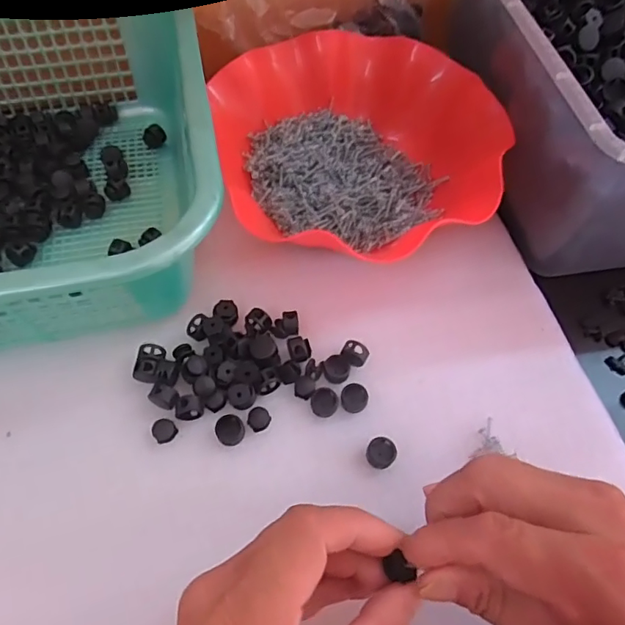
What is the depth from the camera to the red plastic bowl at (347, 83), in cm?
39.0
